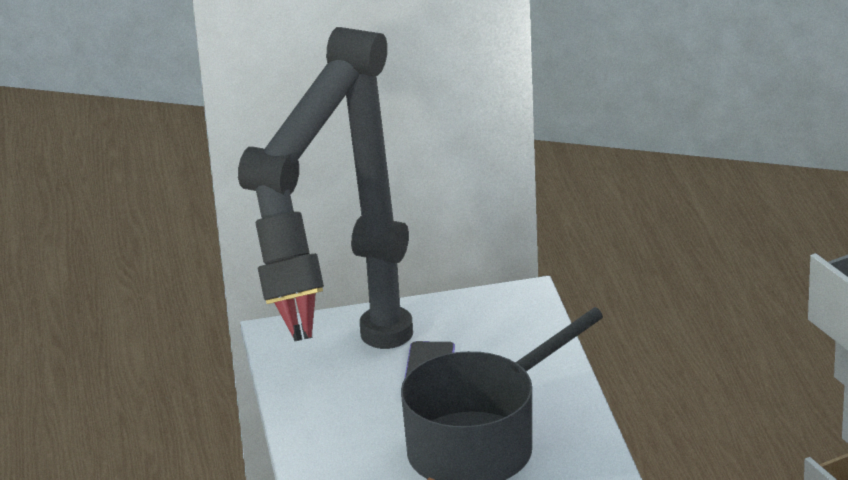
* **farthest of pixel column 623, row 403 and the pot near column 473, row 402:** pixel column 623, row 403
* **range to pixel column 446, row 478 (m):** 3.61
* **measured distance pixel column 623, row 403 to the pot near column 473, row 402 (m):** 1.64
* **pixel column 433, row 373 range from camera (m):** 3.71
